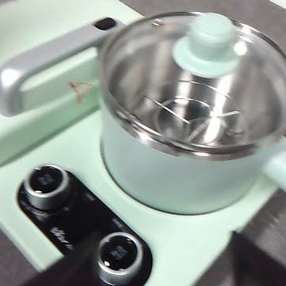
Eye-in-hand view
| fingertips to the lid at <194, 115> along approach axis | 22.6cm |
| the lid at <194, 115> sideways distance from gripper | 2.8cm right |
